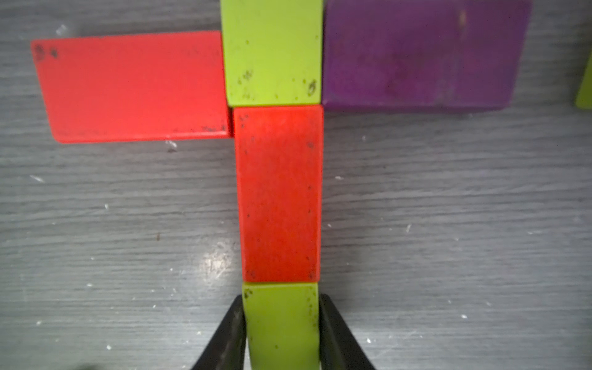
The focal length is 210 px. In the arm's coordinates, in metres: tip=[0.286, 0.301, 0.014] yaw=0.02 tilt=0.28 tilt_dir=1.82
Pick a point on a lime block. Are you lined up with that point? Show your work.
Lime block: pixel (279, 307)
Spot straight below the gripper: (286, 304)
Error right in the picture ≈ -0.001 m
Error up in the picture ≈ 0.014 m
Picture right, in the arm's axes = (cos(yaw), sin(yaw)) = (cos(0.02), sin(0.02)) = (1.000, 0.020)
Picture up, in the arm's axes = (-sin(yaw), cos(yaw)) = (-0.020, 1.000)
Move = error right · picture right + error up · picture up = -0.001 · (1.000, 0.020) + 0.014 · (-0.020, 1.000) = (-0.001, 0.014) m
New position = tip + move = (0.286, 0.301) + (-0.001, 0.014) = (0.285, 0.315) m
Distance to move = √((-0.001)² + 0.014²) = 0.014 m
Lined up (within 0.02 m)? 0.014 < 0.02, so yes
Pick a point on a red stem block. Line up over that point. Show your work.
Red stem block: pixel (278, 192)
Spot straight below the gripper: (286, 304)
Error right in the picture ≈ -0.002 m
Error up in the picture ≈ 0.053 m
Picture right, in the arm's axes = (cos(yaw), sin(yaw)) = (cos(0.02), sin(0.02)) = (1.000, 0.020)
Picture up, in the arm's axes = (-sin(yaw), cos(yaw)) = (-0.020, 1.000)
Move = error right · picture right + error up · picture up = -0.002 · (1.000, 0.020) + 0.053 · (-0.020, 1.000) = (-0.003, 0.053) m
New position = tip + move = (0.286, 0.301) + (-0.003, 0.053) = (0.283, 0.354) m
Distance to move = √((-0.003)² + 0.053²) = 0.053 m
Lined up before moving (within 0.02 m)? 0.053 ≥ 0.02, so no
